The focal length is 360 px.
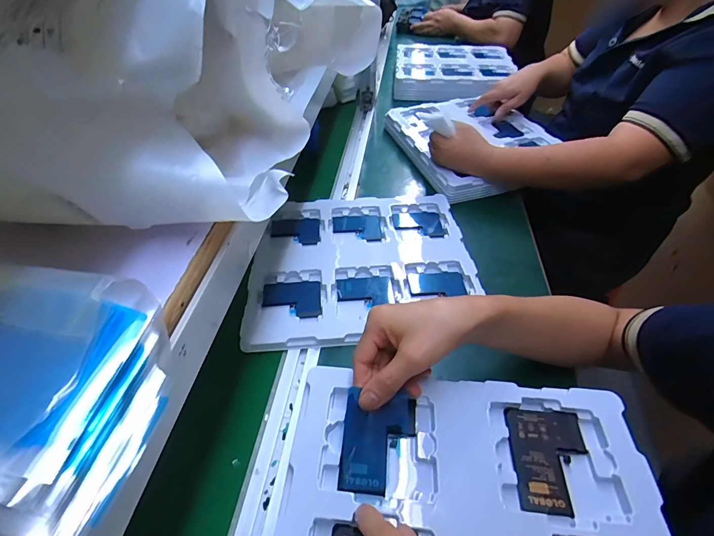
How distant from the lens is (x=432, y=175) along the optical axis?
656mm

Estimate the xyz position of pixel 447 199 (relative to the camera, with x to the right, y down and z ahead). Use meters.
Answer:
(0.156, -0.117, 0.625)

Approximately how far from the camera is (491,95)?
0.75 m

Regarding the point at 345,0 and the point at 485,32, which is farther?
the point at 485,32

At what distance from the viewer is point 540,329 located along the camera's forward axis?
364mm

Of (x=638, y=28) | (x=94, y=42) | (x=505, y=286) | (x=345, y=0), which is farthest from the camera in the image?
(x=638, y=28)

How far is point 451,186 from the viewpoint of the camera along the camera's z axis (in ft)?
2.04

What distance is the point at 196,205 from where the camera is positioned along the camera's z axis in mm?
214

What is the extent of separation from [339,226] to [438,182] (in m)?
0.20

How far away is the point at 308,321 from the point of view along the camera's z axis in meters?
0.46

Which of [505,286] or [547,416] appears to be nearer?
[547,416]

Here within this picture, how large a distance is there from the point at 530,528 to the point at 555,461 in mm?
59

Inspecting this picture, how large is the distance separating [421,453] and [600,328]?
242mm

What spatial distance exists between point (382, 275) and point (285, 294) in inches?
5.38

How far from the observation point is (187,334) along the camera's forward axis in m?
0.22

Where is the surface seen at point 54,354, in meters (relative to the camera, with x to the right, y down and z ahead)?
(-0.106, 0.030, 0.127)

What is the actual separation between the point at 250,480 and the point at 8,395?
279 millimetres

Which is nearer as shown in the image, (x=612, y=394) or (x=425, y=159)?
(x=612, y=394)

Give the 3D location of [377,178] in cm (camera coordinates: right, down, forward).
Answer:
(3.9, -17.4, 70.6)

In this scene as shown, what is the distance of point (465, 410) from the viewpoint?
31.8 centimetres

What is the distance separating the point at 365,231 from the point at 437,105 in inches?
16.79

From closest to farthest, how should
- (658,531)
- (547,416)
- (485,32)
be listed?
(658,531)
(547,416)
(485,32)

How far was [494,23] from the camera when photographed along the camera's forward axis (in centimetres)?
107.5
